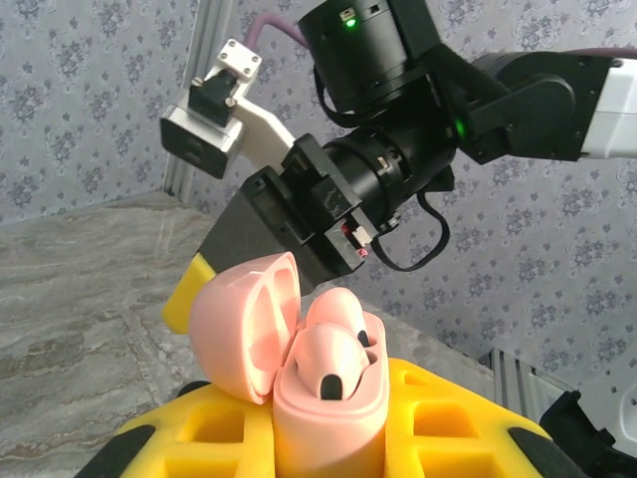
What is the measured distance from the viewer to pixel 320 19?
0.700ft

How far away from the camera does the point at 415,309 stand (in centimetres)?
75.4

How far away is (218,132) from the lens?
0.208 metres

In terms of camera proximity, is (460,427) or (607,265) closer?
(460,427)

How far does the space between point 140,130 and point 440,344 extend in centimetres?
66.2

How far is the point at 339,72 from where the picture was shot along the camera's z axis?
8.84 inches

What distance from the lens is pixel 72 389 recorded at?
1.207ft

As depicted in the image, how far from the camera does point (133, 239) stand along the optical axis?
619 mm

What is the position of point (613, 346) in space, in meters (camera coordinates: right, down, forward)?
(0.484, 0.178, 0.644)

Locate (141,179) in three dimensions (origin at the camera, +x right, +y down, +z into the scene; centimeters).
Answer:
(-36.5, -12.0, 78.0)

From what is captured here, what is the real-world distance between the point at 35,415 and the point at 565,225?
0.723 metres

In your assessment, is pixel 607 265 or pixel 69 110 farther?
pixel 607 265

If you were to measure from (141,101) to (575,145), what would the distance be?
0.691 m

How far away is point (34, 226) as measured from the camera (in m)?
0.560

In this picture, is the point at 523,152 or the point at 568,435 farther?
the point at 568,435

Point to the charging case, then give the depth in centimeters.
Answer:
(328, 408), 6.0 centimeters

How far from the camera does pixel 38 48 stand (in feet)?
1.655

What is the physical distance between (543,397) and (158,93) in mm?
853
